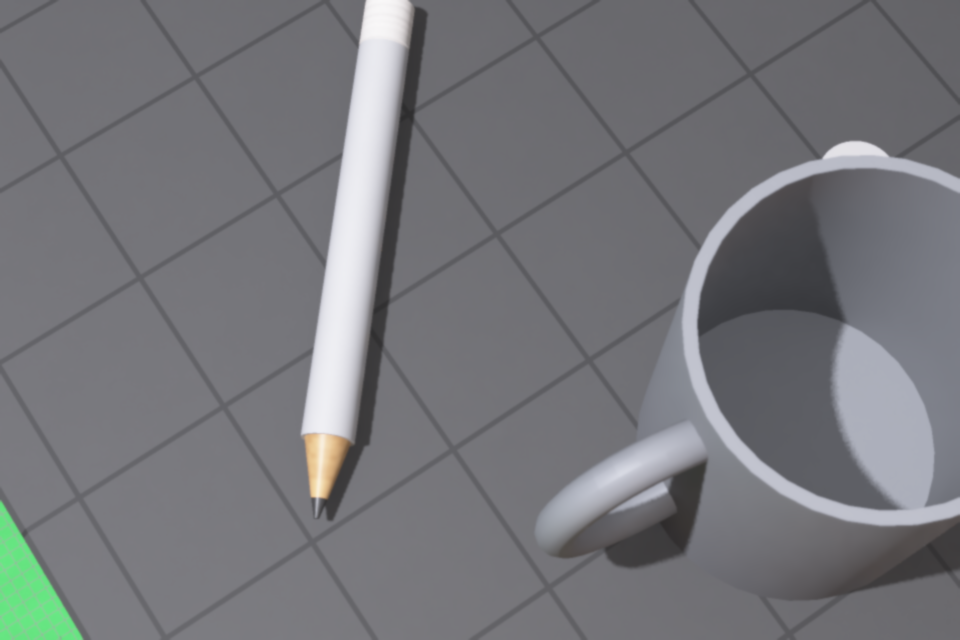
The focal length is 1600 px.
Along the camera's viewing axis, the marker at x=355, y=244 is 42.4 cm out.
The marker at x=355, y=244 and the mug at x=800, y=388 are 12.3 cm apart.
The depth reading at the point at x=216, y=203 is 44.3 cm.
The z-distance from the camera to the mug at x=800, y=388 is 42.2 cm.
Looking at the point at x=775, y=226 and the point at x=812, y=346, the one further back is the point at x=812, y=346.
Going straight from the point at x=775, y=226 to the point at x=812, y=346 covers 7.0 cm.
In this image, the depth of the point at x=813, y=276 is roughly 40.5 cm.
